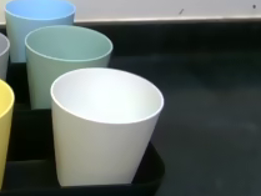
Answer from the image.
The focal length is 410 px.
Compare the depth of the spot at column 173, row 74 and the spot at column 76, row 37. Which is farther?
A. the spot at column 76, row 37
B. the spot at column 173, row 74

B

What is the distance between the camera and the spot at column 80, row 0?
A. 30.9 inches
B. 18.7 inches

B

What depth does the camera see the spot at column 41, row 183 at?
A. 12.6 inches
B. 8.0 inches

A

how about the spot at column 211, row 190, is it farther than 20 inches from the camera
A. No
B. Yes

A

